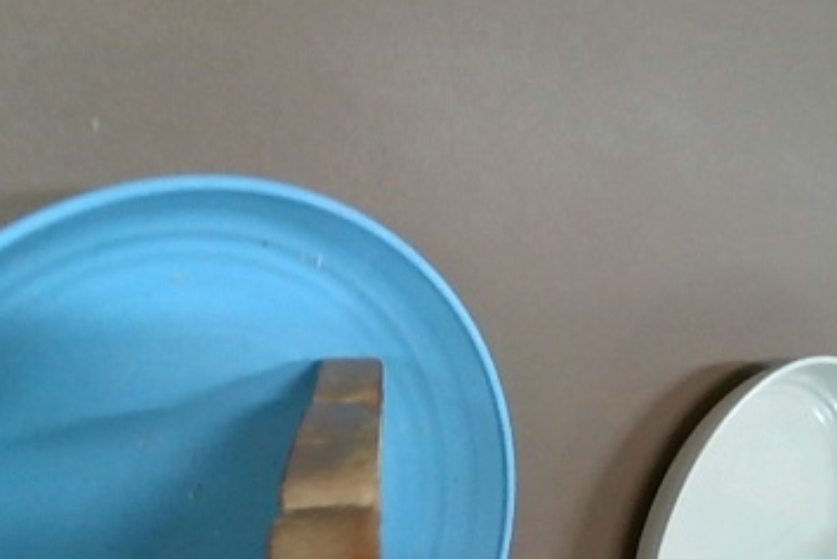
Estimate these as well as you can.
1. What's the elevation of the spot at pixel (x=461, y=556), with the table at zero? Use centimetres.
1.8
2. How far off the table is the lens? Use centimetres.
24.3
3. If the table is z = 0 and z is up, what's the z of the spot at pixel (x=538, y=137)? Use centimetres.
0.0
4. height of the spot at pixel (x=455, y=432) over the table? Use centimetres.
1.6
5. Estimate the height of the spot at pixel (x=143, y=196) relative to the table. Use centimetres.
2.3
